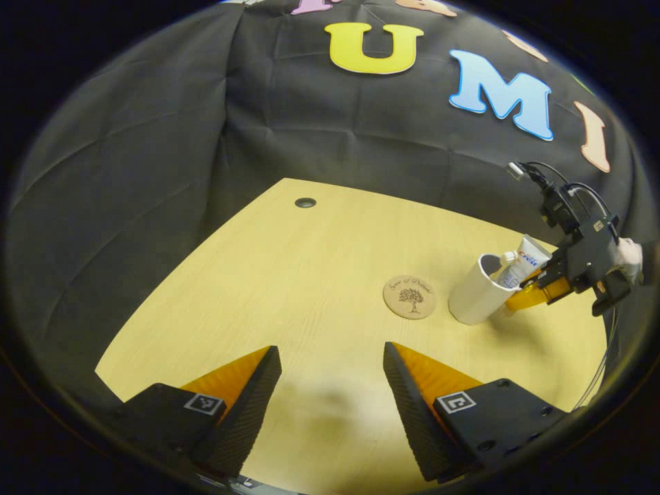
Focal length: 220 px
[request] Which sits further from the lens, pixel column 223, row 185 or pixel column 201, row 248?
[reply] Pixel column 223, row 185, I'd say.
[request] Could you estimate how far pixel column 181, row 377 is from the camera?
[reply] Roughly 21.2cm.
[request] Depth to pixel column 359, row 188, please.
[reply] The depth is 75.8cm.
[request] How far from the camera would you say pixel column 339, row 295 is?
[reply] About 36.6cm.
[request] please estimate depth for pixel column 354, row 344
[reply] Its depth is about 29.0cm.
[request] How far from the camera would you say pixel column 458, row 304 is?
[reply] About 30.7cm from the camera.
